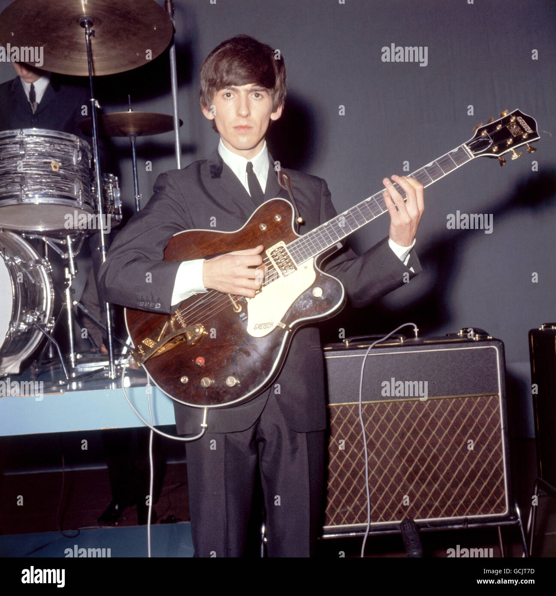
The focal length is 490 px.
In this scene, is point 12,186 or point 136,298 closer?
point 136,298

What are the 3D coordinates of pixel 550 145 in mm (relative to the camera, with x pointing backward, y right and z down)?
(-3926, 2176, -1221)

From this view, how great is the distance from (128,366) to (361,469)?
1.07 meters

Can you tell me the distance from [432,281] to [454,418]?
2.07m

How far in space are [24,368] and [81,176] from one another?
923mm

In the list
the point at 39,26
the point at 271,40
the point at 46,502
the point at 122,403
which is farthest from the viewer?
the point at 271,40

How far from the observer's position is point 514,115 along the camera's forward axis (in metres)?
1.55

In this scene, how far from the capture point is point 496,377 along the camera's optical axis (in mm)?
1942

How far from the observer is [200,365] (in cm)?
136

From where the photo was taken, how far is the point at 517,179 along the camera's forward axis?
392 centimetres

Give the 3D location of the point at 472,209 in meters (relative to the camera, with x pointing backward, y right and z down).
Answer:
(-3.88, 1.53, -0.70)

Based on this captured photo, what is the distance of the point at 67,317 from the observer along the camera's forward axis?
9.44ft

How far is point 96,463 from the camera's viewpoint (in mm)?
3557

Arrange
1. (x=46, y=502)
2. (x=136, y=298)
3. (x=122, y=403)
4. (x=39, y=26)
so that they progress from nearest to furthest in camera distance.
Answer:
1. (x=136, y=298)
2. (x=122, y=403)
3. (x=39, y=26)
4. (x=46, y=502)

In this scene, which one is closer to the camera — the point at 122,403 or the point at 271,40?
the point at 122,403

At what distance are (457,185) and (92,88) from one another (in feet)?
9.10

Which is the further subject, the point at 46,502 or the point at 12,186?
the point at 46,502

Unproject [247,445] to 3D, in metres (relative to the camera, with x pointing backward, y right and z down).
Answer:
(-1.34, -0.08, 0.40)

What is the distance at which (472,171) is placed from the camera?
12.7ft

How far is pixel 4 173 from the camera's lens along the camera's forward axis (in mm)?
2127

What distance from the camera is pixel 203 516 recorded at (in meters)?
1.34

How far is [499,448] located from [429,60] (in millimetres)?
3099

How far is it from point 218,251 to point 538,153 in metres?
3.52
